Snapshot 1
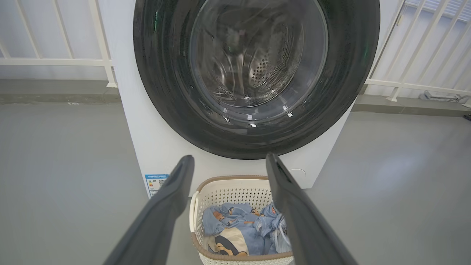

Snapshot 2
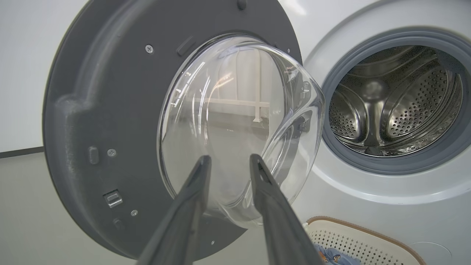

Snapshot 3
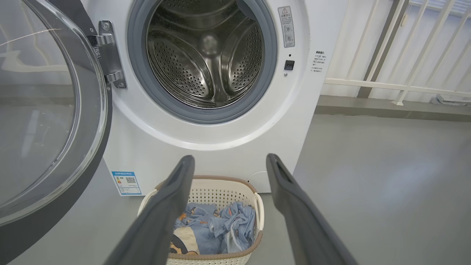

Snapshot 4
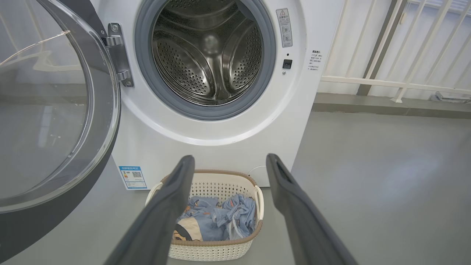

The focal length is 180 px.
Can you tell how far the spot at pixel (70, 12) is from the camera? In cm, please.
24.5
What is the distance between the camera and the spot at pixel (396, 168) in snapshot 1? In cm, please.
86.7
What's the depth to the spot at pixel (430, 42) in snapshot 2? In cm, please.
32.0
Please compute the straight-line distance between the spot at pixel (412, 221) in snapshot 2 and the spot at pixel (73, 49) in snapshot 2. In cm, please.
70.5
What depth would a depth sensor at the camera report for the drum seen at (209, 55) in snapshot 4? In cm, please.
73.6
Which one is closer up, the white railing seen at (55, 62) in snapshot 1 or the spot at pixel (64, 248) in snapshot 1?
spot at pixel (64, 248) in snapshot 1
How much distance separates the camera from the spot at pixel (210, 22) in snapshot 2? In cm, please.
18.3
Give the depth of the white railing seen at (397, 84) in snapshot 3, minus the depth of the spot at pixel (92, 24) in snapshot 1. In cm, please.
43.8
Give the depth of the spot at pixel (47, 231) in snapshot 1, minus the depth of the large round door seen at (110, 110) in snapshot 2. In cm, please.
32.4
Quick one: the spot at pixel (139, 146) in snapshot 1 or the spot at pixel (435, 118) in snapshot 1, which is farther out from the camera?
spot at pixel (435, 118) in snapshot 1
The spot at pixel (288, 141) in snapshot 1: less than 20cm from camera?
no
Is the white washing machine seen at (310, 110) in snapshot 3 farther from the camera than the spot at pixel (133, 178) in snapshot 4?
no
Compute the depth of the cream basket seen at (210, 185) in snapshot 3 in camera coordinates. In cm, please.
55.3
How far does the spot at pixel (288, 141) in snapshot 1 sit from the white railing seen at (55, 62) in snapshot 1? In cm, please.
143.7
